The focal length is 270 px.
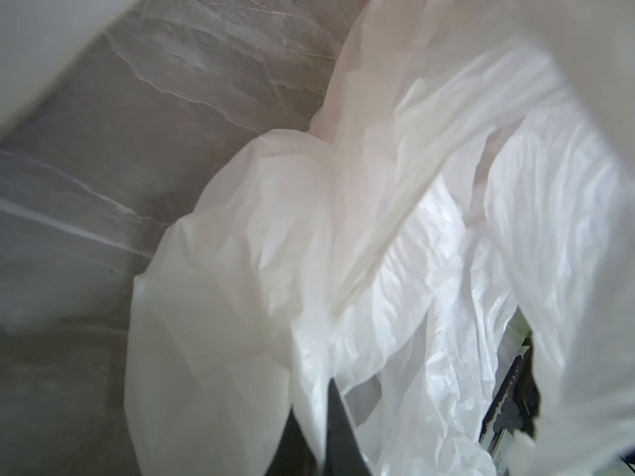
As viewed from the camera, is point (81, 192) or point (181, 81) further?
point (181, 81)

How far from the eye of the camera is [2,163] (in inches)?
4.13

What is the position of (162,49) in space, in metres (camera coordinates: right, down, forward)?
(-0.095, -0.108, 0.161)

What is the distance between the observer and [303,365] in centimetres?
7.9

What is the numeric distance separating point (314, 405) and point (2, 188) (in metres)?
0.14

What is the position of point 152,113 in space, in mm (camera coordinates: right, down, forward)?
(-92, -65, 147)

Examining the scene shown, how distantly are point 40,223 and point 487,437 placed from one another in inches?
13.82

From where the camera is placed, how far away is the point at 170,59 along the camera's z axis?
162 mm

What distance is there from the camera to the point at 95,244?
4.57 inches

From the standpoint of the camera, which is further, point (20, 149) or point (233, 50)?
point (233, 50)

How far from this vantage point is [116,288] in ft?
0.38

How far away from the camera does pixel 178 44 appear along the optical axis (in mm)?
169

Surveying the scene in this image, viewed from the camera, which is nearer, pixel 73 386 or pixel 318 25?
pixel 73 386

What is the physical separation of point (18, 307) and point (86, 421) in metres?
0.05

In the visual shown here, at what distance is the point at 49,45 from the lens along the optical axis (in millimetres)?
125

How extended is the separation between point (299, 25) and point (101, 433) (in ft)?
1.03

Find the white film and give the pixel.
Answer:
(389,246)

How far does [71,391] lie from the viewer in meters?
0.10
